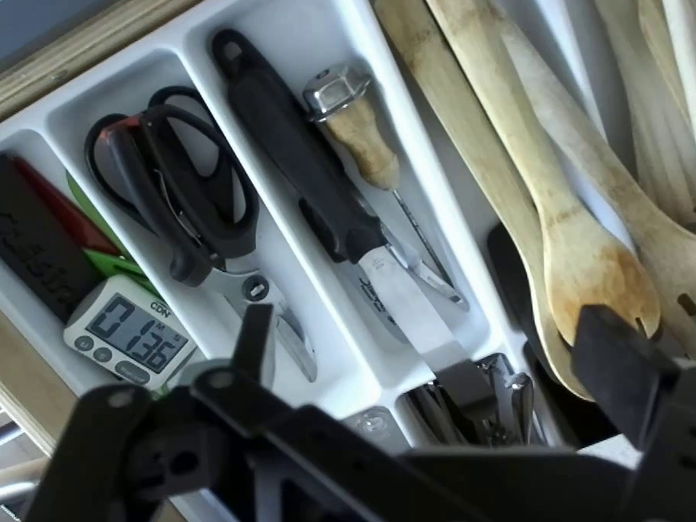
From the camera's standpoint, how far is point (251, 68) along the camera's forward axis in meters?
0.31

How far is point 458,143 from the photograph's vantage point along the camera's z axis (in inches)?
13.03

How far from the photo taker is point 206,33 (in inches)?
11.84

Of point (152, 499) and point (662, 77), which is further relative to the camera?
point (662, 77)

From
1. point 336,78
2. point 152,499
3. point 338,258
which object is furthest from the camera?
point 338,258

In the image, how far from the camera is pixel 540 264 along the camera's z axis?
33.9 cm

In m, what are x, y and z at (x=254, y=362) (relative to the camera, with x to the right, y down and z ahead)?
(-0.021, 0.023, 0.125)

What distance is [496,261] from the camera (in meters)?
0.37

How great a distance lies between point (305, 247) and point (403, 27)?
0.14 metres

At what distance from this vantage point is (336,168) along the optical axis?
1.098ft

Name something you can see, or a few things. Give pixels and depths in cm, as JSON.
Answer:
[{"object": "pale divided tray", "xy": [285, 216], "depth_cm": 32.8}, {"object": "timer", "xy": [133, 333], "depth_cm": 36.3}, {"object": "knife", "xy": [297, 140], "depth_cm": 31.7}]

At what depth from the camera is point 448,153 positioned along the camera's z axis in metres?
0.35

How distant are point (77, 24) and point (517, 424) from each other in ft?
1.26

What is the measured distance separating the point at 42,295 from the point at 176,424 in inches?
11.58

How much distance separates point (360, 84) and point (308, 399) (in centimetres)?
20.9

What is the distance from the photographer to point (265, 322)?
142mm

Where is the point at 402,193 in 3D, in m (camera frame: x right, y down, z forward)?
(0.035, -0.043, 0.362)

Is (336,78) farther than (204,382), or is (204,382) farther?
(336,78)
